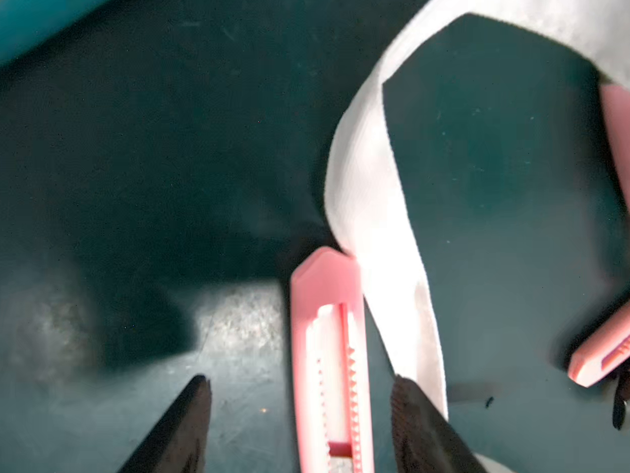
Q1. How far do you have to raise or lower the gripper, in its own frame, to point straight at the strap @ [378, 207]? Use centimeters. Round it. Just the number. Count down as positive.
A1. -4

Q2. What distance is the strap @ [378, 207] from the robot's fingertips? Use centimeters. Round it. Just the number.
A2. 6

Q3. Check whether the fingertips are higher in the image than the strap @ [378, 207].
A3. no

